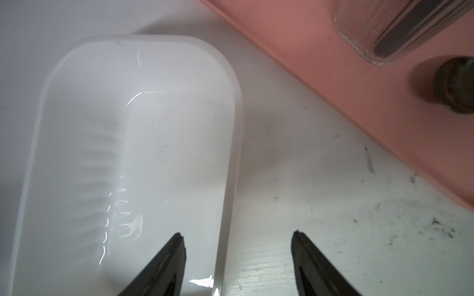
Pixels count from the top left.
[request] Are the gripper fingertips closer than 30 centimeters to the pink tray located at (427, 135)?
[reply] Yep.
